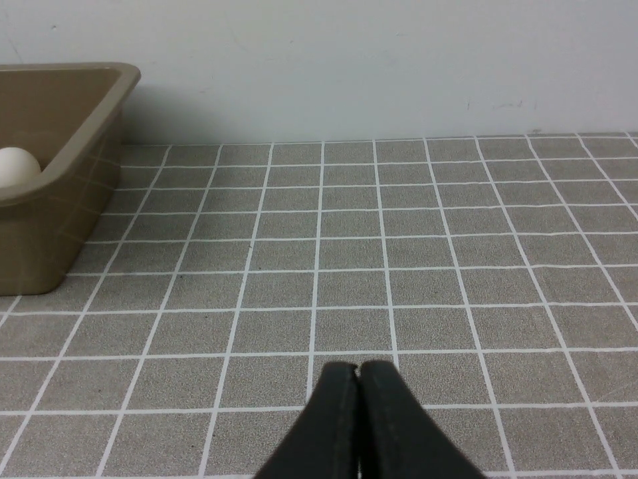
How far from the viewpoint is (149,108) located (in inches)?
23.52

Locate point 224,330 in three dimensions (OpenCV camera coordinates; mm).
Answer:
(-59, 57, 378)

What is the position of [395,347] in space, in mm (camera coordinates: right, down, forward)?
(46, 65, 359)

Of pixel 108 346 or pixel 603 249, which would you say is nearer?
pixel 108 346

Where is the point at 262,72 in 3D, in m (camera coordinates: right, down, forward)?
(-0.053, -0.157, 0.573)

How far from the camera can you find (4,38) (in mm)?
559

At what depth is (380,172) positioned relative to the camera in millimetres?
548

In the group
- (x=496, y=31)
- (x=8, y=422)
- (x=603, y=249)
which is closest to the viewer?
(x=8, y=422)

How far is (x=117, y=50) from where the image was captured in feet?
1.852

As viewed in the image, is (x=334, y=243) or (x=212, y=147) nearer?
(x=334, y=243)

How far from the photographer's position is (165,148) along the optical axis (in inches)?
24.08

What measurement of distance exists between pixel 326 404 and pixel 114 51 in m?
0.544

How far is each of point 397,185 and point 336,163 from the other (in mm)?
70

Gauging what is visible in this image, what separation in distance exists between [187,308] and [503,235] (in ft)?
0.780

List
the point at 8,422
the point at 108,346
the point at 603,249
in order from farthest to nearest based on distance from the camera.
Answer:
the point at 603,249
the point at 108,346
the point at 8,422

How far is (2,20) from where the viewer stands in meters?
0.550

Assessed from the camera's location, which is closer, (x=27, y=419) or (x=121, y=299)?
(x=27, y=419)

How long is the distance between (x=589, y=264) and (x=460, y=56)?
0.241m

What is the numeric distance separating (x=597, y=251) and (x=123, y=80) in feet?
1.270

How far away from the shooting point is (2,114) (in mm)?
531

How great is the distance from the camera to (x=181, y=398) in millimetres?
334

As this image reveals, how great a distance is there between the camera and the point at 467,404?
321 millimetres

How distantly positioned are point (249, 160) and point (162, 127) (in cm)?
10.0
